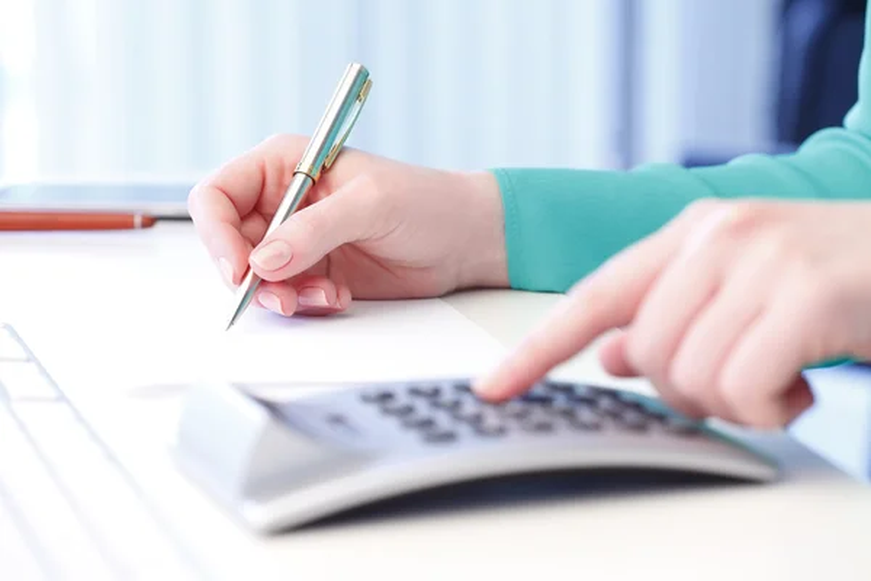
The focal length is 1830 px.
> Which object lies further away from the lens, the calculator keypad at x=518, y=411 or the pen at x=314, y=161?
(a) the pen
(b) the calculator keypad
(a)
> For this image, is the pen clip at x=347, y=124 less than 1600 mm away from the camera?
(a) Yes
(b) No
(a)
> Would you say pixel x=308, y=493 sits under 1100 mm away from the camera?
(a) Yes
(b) No
(a)
> Work out which of pixel x=135, y=482 and pixel x=369, y=225 is closer to the camera.
(a) pixel x=369, y=225
(b) pixel x=135, y=482
(b)
> Depth estimate for pixel x=378, y=466, please.
(a) 473 mm
(b) 219 mm
(a)
> How far would I have to move to get from pixel x=308, y=493 to the pen at x=314, y=161 in a straight line?
(a) 318 mm
(b) 474 mm
(a)
